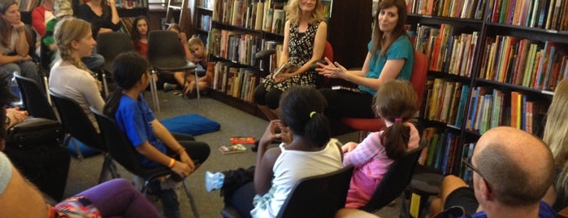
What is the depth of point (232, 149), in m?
3.54
